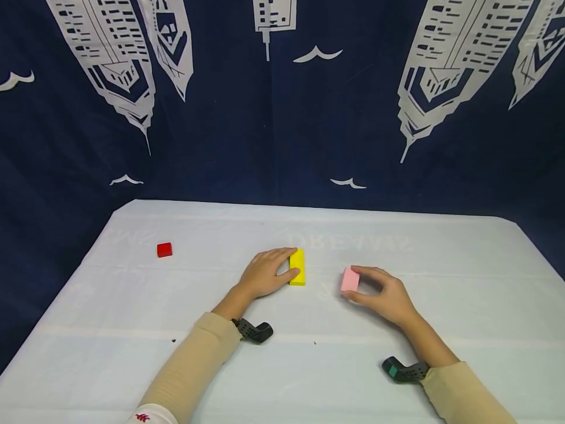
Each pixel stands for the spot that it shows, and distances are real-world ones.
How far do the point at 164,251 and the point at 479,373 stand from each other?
60.2cm

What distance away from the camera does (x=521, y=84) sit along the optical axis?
466 millimetres

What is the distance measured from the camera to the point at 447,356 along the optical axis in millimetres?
426

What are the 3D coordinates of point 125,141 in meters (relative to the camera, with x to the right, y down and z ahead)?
(-0.354, -0.176, 0.606)

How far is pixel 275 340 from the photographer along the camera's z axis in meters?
0.47

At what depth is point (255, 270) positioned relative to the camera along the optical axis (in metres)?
0.54

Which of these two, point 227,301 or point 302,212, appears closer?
point 227,301

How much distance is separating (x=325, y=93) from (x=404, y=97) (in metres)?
0.14

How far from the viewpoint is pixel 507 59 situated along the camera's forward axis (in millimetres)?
436

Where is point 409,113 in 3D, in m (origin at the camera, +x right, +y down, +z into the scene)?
(0.233, -0.201, 0.535)

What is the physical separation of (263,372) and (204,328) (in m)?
0.12

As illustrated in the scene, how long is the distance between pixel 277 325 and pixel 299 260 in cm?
15.8

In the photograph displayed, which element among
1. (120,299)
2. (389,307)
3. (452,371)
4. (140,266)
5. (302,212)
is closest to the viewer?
(452,371)

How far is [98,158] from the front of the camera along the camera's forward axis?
23.41 inches

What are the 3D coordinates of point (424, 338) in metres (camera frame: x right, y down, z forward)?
(0.216, 0.216, 0.445)

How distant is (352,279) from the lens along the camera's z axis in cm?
54.1

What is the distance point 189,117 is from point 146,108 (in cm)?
9.0

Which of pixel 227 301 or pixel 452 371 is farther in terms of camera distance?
pixel 227 301

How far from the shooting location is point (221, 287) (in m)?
0.55

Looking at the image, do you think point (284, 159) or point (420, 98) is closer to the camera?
point (420, 98)

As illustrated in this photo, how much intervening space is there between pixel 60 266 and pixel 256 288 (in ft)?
1.32

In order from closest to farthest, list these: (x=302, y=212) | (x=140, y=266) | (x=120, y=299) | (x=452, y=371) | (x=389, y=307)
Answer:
(x=452, y=371) < (x=389, y=307) < (x=120, y=299) < (x=140, y=266) < (x=302, y=212)

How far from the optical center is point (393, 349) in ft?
1.55
